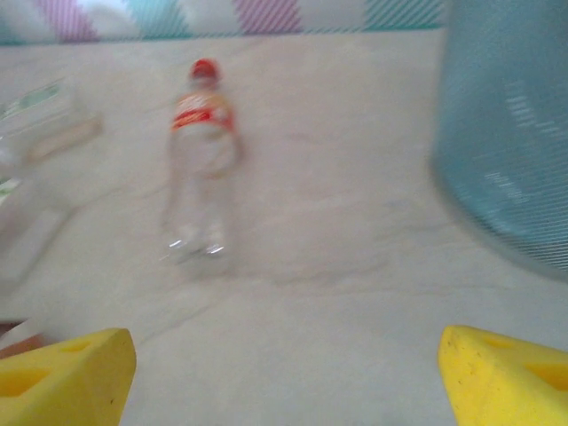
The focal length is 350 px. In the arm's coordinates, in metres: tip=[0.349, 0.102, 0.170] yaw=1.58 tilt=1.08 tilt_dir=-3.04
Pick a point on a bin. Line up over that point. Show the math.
Bin: at (506, 132)
Spot straight below the gripper: (326, 409)
Offset right in the picture ~ 0.116 m
Offset up in the picture ~ 0.123 m
Picture right, in the arm's axes = (cos(yaw), sin(yaw)) = (cos(1.58), sin(1.58)) = (-0.009, 1.000)
Picture up, in the arm's axes = (-sin(yaw), cos(yaw)) = (-1.000, -0.009)
Move = offset right * picture right + offset up * picture up = 0.116 * (-0.009, 1.000) + 0.123 * (-1.000, -0.009) = (-0.124, 0.115) m
Target = tip + move = (0.349, 0.102) + (-0.124, 0.115) = (0.225, 0.217) m
Distance to move = sqrt((-0.124)**2 + 0.115**2) = 0.169 m
Lined up to begin with (within 0.02 m)? 0.169 >= 0.02, so no
